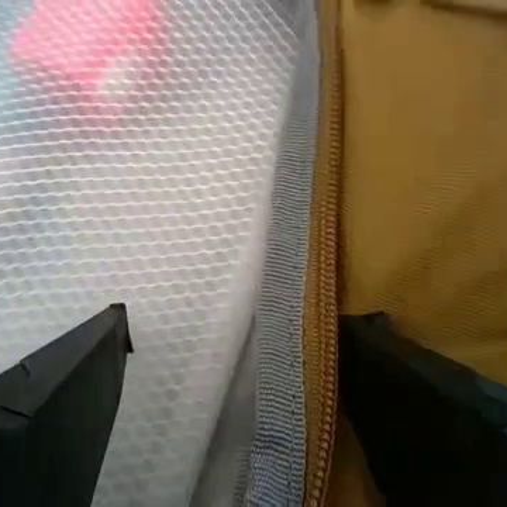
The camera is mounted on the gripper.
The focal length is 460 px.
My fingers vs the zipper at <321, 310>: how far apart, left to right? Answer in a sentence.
The arm's lateral step to align the jaws with the zipper at <321, 310> is 0.7 inches right.
